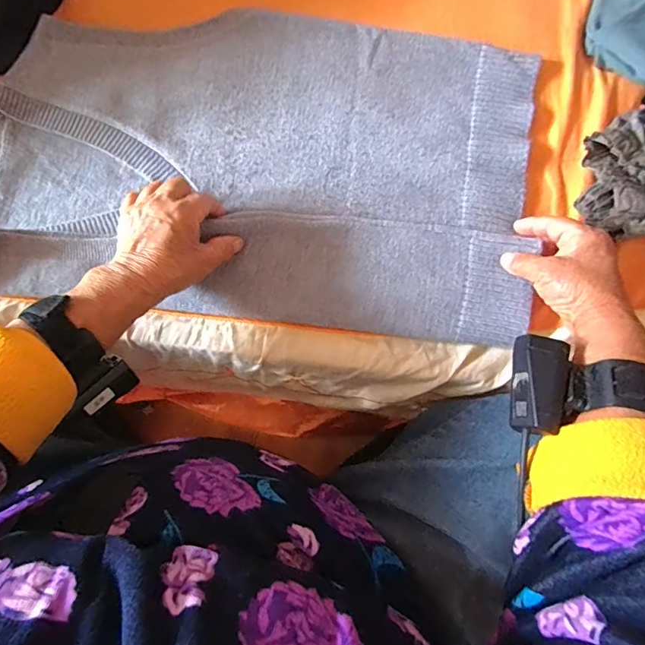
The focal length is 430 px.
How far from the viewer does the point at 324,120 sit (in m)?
0.45

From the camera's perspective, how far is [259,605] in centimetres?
20.0

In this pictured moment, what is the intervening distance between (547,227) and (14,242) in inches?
19.45

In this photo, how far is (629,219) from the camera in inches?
16.19

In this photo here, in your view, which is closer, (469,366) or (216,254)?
(216,254)

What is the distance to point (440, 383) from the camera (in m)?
0.42

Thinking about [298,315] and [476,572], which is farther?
[298,315]

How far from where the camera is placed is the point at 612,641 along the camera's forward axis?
8.41 inches

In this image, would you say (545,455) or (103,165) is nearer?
(545,455)

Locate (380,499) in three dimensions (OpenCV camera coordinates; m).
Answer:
(0.049, 0.154, 0.381)

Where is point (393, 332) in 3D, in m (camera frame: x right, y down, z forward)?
(0.068, 0.009, 0.418)

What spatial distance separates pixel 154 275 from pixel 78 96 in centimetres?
25.5

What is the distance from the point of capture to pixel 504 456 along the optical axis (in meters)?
0.35

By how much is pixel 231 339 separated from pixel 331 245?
134 mm

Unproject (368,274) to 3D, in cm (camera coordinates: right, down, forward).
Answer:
(4.4, -4.7, 41.6)

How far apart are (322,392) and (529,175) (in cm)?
32.1

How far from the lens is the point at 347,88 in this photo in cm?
45.5

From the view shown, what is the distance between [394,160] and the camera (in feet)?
1.45

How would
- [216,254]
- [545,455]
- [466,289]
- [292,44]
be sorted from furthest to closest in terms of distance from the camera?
[292,44]
[466,289]
[216,254]
[545,455]

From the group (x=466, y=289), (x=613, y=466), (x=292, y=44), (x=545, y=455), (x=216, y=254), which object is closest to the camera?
(x=613, y=466)

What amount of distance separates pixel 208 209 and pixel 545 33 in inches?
17.21

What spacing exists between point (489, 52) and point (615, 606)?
50.1 centimetres

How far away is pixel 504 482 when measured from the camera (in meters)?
0.34
